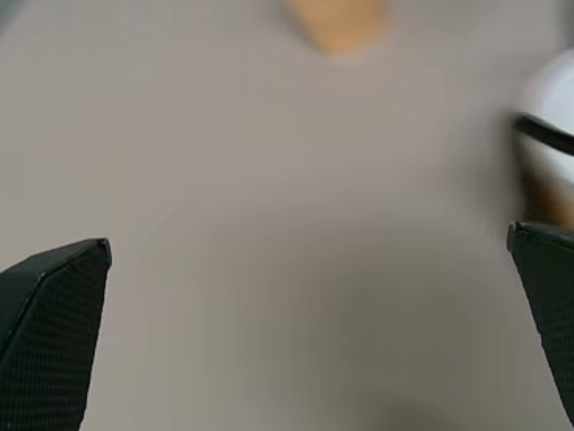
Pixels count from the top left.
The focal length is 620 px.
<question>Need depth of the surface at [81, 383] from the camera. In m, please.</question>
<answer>0.087 meters</answer>
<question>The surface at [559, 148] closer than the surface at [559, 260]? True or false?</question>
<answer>false</answer>
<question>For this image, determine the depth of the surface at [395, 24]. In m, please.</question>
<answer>0.420 meters</answer>
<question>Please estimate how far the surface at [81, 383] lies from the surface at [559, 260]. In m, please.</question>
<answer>0.071 meters</answer>
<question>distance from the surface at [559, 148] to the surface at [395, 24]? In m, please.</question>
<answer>0.231 meters</answer>
